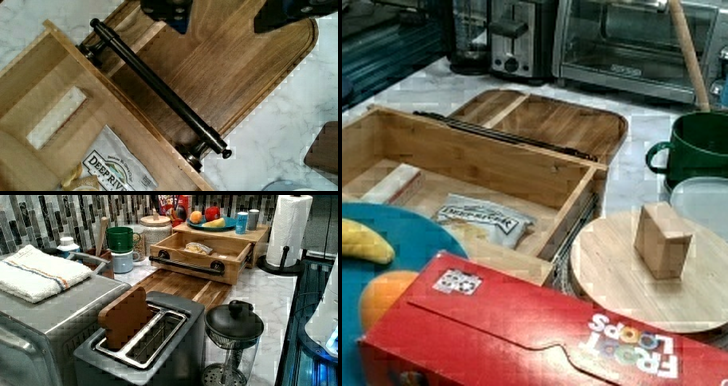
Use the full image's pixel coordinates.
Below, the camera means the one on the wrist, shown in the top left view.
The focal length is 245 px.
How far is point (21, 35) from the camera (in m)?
0.484
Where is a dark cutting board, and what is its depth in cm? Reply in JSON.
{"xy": [239, 68], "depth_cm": 44.5}
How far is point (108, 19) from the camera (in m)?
0.472
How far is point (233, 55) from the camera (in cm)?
44.8
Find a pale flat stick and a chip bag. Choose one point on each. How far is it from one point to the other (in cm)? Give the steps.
Pale flat stick: at (56, 117), depth ≈ 39.4 cm
Chip bag: at (116, 169), depth ≈ 38.6 cm
Offset in the image plane ≈ 12.6 cm
Depth offset = 39.4 - 38.6 = 0.8 cm
Straight-line distance = √(offset in the image plane² + depth offset²) = √(12.6² + 0.8²) = 12.6 cm
